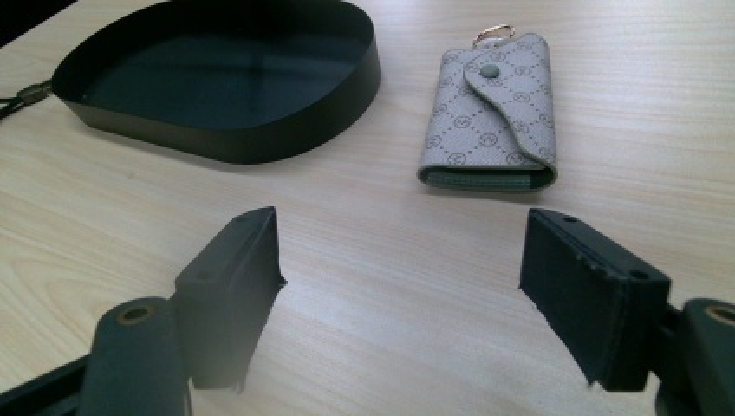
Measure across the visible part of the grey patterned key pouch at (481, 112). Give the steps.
True size ≈ 5.9 cm
Edge pixels: (434, 112), (552, 112)
Size in pixels = 552 − 434 = 118 px
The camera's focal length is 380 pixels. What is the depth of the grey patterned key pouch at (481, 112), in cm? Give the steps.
Distance = focal length × true size ÷ size in pixels = 380 × 5.9 ÷ 118 = 19.0 cm
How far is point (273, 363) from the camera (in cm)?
16.0
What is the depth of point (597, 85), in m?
0.223
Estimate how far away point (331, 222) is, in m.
0.199
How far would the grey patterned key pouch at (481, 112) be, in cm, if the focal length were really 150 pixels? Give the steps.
Distance = focal length × true size ÷ size in pixels = 150 × 5.9 ÷ 118 = 7.5 cm
